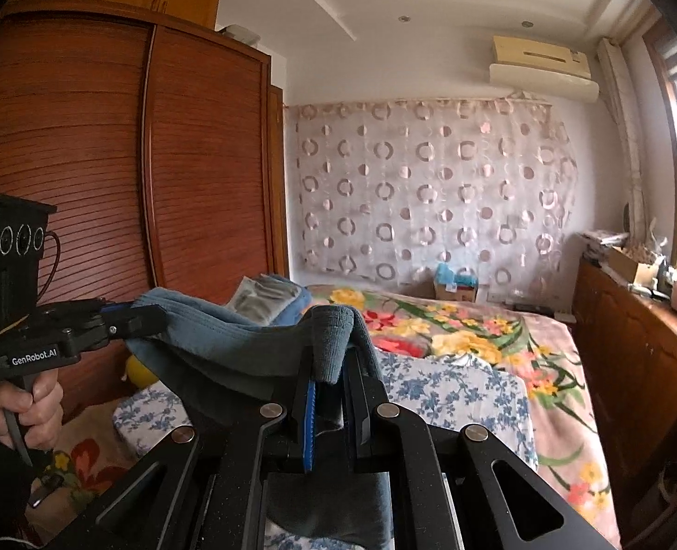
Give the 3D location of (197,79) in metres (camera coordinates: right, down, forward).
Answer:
(-0.582, -0.837, 0.917)

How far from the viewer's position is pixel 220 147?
113.0 centimetres

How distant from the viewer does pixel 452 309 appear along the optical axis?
1375 mm

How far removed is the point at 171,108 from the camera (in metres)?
0.845

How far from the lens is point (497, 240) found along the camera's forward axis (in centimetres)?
198.3

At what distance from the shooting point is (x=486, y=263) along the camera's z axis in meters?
2.058

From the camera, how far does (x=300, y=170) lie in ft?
8.087

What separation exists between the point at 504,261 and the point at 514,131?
102.1cm

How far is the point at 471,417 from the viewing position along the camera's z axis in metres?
0.316

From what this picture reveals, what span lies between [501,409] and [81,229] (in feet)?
3.663

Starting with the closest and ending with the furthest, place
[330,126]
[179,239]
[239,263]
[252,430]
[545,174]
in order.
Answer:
[252,430] → [179,239] → [239,263] → [545,174] → [330,126]

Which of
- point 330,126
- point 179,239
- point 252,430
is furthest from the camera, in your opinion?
point 330,126

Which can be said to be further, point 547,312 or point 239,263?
point 547,312

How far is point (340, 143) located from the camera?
226.6 centimetres

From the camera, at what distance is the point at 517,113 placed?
165.7 cm

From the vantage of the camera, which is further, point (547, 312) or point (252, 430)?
point (547, 312)

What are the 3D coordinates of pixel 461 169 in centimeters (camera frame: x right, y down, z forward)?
(94.0, -80.3, 196.8)

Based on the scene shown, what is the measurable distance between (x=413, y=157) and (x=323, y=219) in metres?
0.935

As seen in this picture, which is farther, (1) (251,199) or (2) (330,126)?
(2) (330,126)

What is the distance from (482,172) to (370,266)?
1.215 metres

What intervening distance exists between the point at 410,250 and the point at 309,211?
3.118 feet

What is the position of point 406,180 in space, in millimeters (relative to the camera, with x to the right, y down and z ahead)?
(539, -741, 2151)

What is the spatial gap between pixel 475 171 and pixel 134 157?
2.126 metres
